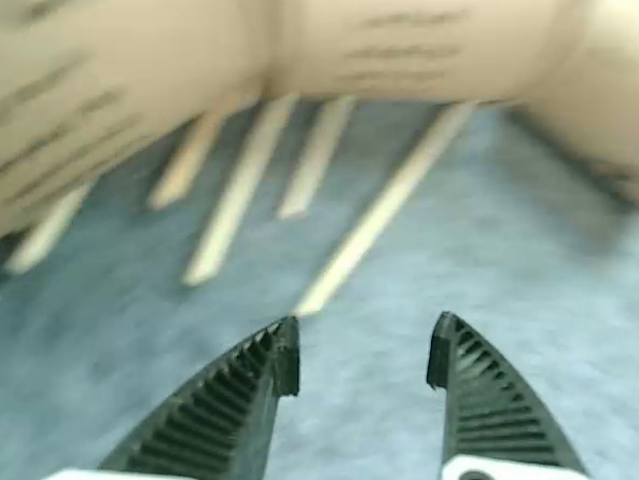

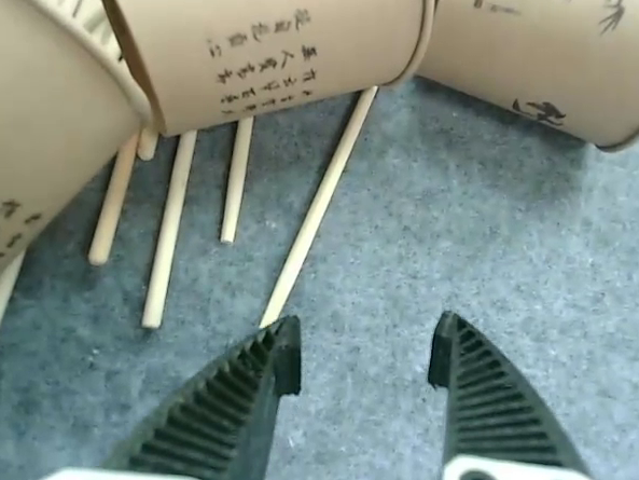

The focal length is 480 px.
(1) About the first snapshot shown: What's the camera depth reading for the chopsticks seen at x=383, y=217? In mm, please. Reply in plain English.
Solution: Seen from the camera, the chopsticks seen at x=383, y=217 lie at a depth of 172 millimeters.
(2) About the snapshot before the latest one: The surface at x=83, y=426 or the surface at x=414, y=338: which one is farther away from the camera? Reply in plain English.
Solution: From the camera's viewpoint, the farther of the surface at x=83, y=426 and the surface at x=414, y=338 is the surface at x=414, y=338.
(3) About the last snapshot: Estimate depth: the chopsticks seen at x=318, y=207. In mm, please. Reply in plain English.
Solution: The camera's distance to the chopsticks seen at x=318, y=207 comes out to 177 millimeters.
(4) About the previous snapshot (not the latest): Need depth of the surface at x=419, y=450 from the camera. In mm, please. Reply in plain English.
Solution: As far as I can tell, the surface at x=419, y=450 is 160 millimeters from the camera.
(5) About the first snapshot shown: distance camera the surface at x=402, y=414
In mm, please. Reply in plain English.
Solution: The surface at x=402, y=414 appears at a camera distance of 161 millimeters.
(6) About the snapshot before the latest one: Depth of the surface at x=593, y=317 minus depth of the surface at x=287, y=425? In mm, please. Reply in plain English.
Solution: The front-to-back separation from the surface at x=287, y=425 back to the surface at x=593, y=317 is 38 millimeters.
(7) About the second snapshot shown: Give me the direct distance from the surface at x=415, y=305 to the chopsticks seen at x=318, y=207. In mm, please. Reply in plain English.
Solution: The chopsticks seen at x=318, y=207 lie at a distance from the surface at x=415, y=305 of about 50 millimeters.
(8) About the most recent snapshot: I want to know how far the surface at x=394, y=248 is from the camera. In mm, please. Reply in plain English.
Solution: The distance between the lens and the surface at x=394, y=248 is 179 millimeters.
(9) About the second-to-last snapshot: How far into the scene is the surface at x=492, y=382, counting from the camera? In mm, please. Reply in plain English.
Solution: The surface at x=492, y=382 appears at a camera distance of 97 millimeters.
